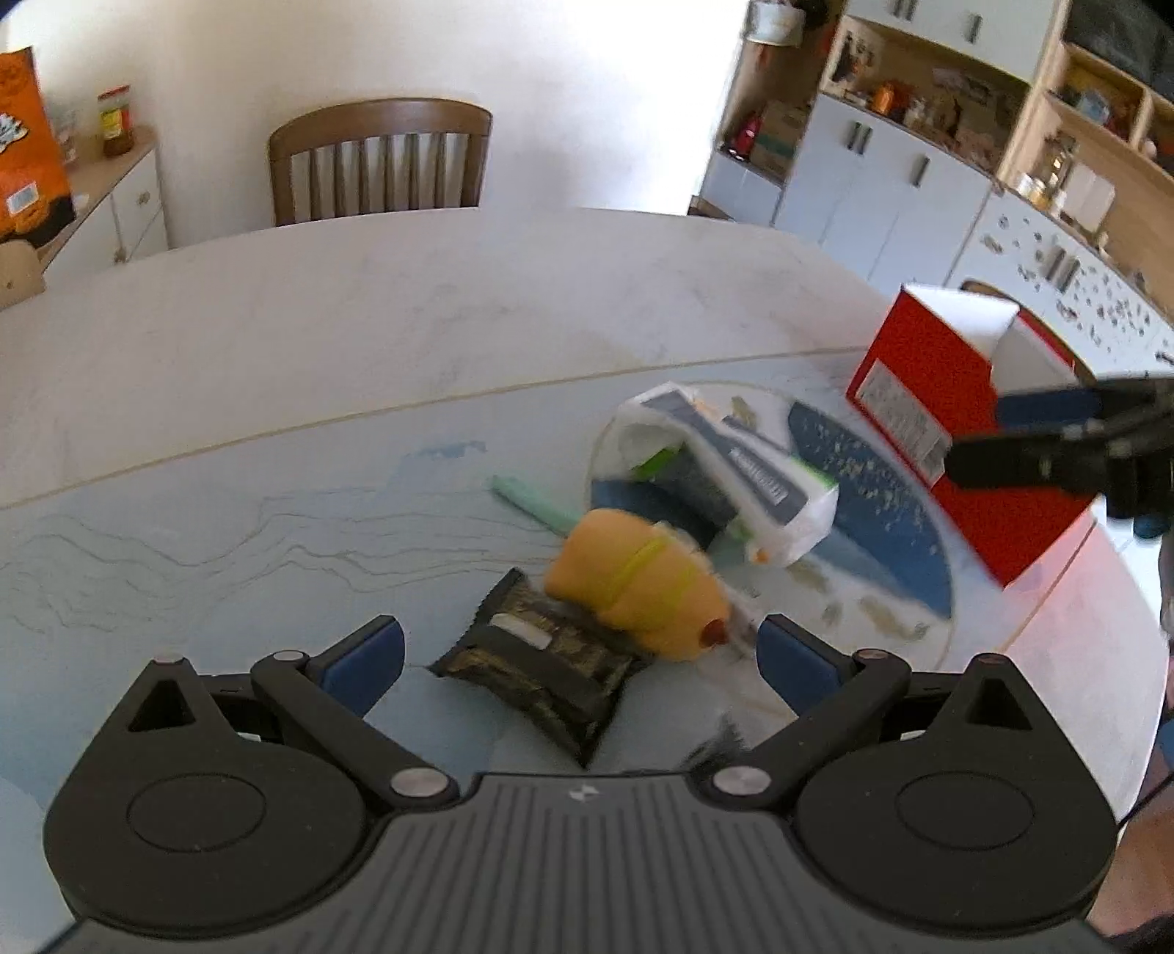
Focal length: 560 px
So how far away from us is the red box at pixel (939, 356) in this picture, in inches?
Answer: The red box at pixel (939, 356) sits about 12.6 inches away.
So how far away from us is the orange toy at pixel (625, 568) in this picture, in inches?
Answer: The orange toy at pixel (625, 568) sits about 8.2 inches away.
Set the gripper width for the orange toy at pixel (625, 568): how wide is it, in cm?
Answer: Just about 4.3 centimeters.
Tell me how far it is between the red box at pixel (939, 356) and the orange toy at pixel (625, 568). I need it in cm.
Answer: Best guess: 28.7 centimeters.
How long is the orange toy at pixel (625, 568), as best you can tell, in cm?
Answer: My estimate is 7.2 centimeters.
